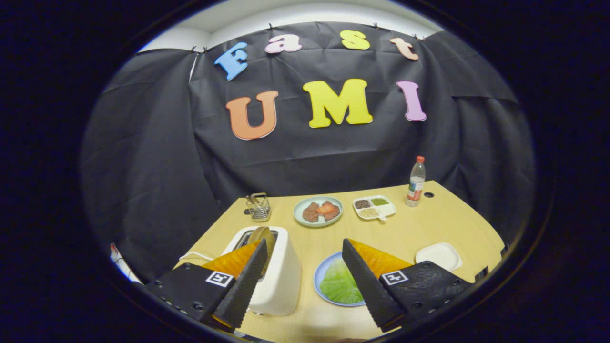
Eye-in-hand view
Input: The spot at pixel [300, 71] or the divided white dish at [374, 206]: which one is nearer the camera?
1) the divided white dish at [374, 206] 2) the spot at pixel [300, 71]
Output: 1
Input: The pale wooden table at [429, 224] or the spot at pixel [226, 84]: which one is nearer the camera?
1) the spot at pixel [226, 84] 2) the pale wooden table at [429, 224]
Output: 2
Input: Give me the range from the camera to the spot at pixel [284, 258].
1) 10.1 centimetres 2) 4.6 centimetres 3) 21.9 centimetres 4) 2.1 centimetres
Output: 3
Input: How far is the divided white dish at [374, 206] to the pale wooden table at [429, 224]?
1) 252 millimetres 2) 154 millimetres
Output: 1
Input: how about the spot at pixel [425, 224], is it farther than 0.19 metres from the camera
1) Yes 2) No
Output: 1
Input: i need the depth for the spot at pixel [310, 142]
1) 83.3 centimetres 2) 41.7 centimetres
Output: 1
